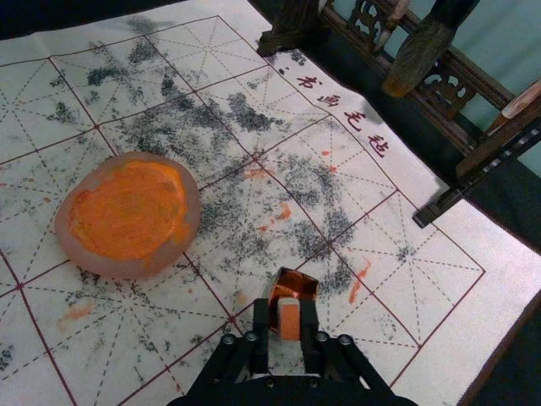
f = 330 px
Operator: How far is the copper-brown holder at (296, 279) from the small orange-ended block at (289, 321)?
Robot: roughly 59 mm
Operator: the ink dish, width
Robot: roughly 102 mm
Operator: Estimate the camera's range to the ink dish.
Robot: roughly 217 mm
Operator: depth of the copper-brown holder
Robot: roughly 206 mm
